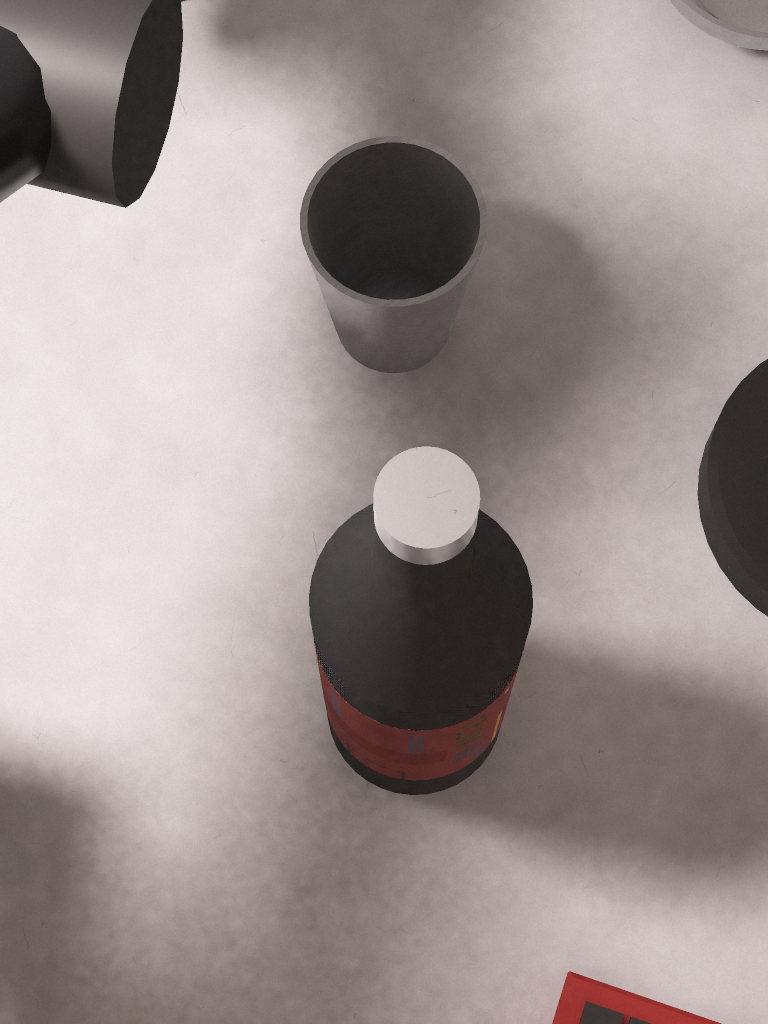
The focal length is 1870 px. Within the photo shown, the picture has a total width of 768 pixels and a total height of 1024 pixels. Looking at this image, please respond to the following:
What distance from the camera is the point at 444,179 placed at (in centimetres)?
78.9

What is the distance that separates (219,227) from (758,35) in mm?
264

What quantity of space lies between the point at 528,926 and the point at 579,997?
3.8cm

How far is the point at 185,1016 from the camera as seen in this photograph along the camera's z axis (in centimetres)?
77.4

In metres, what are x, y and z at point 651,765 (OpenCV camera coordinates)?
(0.115, 0.109, 0.804)

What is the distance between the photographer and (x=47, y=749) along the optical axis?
0.81 m

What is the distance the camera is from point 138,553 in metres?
0.83

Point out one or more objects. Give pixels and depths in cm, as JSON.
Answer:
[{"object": "bottle", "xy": [419, 626], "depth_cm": 58.7}]

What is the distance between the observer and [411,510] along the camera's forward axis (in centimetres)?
52.3

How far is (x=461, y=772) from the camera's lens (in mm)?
775

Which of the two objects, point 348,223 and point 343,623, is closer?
point 343,623

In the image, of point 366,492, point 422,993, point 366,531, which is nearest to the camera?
point 366,531

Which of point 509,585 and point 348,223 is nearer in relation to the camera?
point 509,585

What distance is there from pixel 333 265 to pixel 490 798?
0.799 feet

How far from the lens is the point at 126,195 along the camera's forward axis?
1.902 ft

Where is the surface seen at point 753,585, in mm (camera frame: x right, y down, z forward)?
(158, 31, 801)

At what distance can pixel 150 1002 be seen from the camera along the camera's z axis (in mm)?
775

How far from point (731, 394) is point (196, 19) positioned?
32.2 cm
